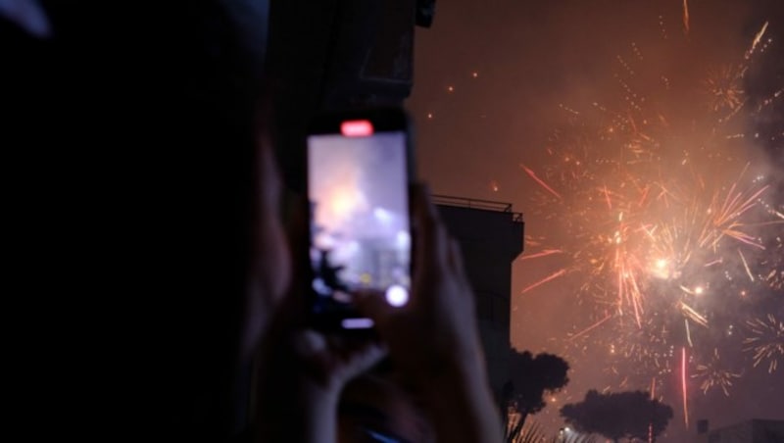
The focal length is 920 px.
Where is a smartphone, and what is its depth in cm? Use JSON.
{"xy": [358, 213], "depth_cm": 60.0}
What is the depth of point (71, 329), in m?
0.567
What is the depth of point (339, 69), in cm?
74.0
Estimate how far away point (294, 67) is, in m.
0.765
